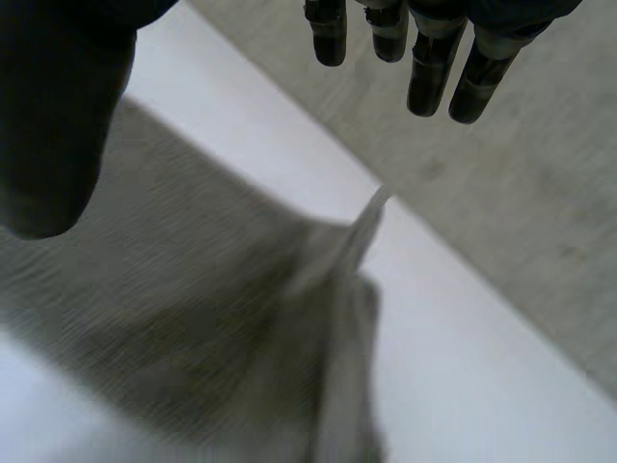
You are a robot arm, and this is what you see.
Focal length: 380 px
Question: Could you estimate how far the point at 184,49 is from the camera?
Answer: 56.4 centimeters

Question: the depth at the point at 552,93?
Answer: 46.4 centimeters

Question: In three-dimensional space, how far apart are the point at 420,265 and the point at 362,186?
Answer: 15.0 centimeters

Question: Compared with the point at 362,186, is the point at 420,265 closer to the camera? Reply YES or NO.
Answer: YES

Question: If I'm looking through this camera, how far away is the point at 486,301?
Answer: 50.2 centimeters

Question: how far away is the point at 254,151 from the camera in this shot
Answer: 45.4 centimeters

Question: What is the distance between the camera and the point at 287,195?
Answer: 42.3 centimeters

